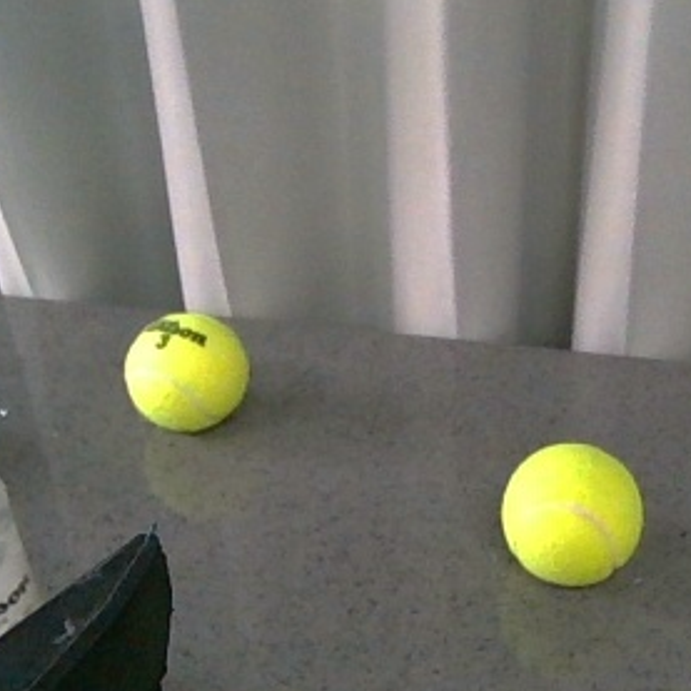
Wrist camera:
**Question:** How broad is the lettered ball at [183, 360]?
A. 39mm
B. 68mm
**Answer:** B

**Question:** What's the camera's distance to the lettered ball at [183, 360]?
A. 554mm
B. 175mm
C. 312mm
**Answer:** A

